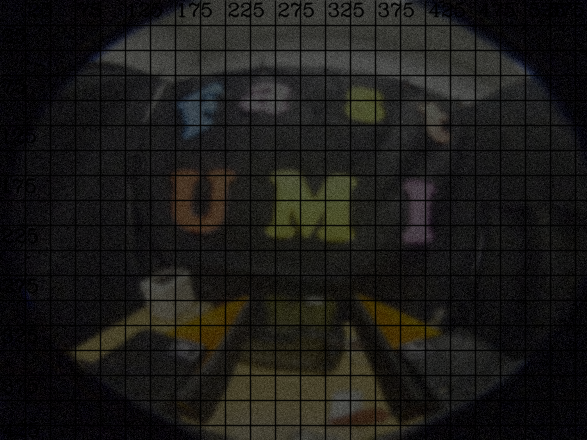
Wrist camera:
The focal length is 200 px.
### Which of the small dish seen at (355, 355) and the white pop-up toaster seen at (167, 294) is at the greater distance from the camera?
Farther: the white pop-up toaster

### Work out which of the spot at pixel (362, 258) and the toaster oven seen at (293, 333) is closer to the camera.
The toaster oven seen at (293, 333) is nearer the lens.

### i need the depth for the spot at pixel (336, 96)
Estimated at 740 millimeters.

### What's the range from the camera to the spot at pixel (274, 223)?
I'd estimate 777 millimeters.

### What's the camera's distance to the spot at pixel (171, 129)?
Around 784 millimeters.

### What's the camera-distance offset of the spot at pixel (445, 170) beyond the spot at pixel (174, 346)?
By about 612 millimeters.

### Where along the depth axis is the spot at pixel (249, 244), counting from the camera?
Maybe 774 millimeters.

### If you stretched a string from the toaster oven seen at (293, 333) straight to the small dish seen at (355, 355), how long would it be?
Best guess: 272 millimeters.

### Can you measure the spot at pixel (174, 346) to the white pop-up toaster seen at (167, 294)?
Just about 638 millimeters.

